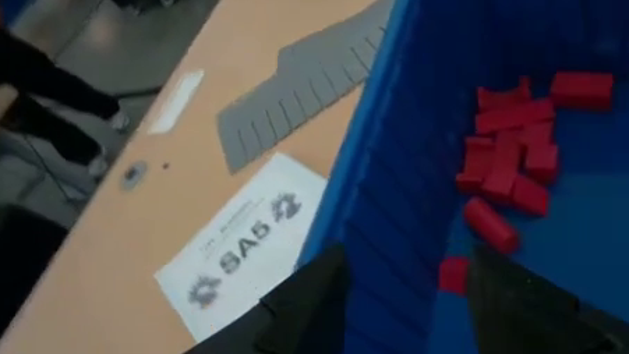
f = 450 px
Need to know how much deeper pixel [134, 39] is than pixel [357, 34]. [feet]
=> Approx. 9.8ft.
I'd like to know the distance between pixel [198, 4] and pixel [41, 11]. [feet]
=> Approx. 9.6ft.
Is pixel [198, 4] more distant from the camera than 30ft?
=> Nope.
